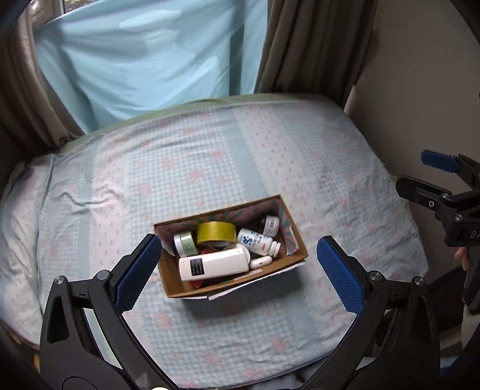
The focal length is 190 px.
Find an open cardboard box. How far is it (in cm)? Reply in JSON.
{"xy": [295, 240], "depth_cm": 40.7}
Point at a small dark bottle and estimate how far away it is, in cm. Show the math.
Position in the image: (270, 225)
Edge pixels: (266, 235), (272, 215)
Size in the image = √((272 − 266)² + (235 − 215)²) = 21 px
Actual size ≈ 5.3 cm
Distance from the camera = focal length × actual size ÷ size in the image = 190 × 5.3 ÷ 21 = 48.0 cm
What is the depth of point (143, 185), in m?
0.552
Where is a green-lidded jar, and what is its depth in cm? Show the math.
Position in the image: (185, 244)
Edge pixels: (180, 232), (189, 256)
Size in the image = √((189 − 180)² + (256 − 232)²) = 26 px
Actual size ≈ 6.0 cm
Distance from the camera = focal length × actual size ÷ size in the image = 190 × 6.0 ÷ 26 = 43.8 cm
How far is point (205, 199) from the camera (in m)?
0.538
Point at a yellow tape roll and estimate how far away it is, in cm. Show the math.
Position in the image: (216, 232)
Edge pixels: (196, 233), (235, 231)
Size in the image = √((235 − 196)² + (233 − 231)²) = 39 px
Actual size ≈ 9.2 cm
Distance from the camera = focal length × actual size ÷ size in the image = 190 × 9.2 ÷ 39 = 44.8 cm
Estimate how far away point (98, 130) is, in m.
0.686
